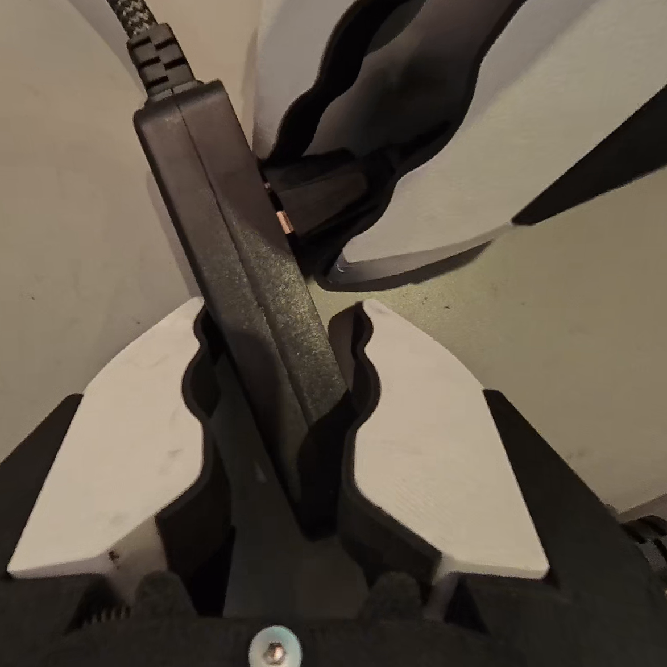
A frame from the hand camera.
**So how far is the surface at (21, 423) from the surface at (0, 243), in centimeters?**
It's about 5.8 cm.

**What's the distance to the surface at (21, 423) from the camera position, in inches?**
Roughly 5.4 in.

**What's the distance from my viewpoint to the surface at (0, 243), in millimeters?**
137 mm from the camera.

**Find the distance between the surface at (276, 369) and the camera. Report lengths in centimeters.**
About 11.0 cm from the camera.

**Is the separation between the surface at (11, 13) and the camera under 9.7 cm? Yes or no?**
no

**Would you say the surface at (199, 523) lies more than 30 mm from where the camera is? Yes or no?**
yes

